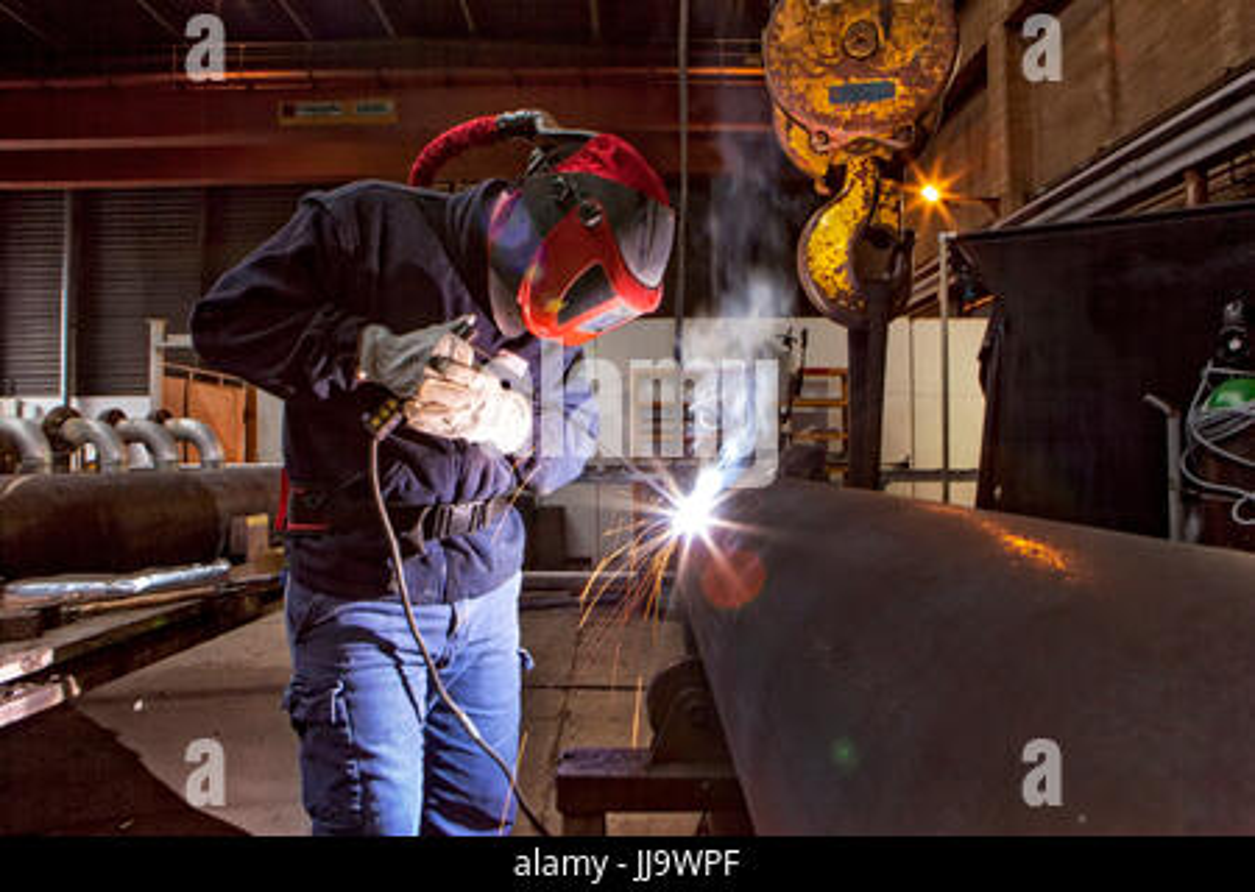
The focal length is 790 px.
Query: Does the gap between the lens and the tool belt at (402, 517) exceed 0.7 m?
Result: yes
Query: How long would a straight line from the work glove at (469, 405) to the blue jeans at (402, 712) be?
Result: roughly 0.49 m
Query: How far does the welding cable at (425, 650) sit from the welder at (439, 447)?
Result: roughly 0.32 m
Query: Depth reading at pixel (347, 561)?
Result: roughly 1.24 m
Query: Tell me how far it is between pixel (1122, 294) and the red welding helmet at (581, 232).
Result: roughly 1.25 m
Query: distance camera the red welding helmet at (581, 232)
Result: roughly 1.20 m
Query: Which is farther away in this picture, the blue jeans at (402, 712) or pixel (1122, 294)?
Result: pixel (1122, 294)
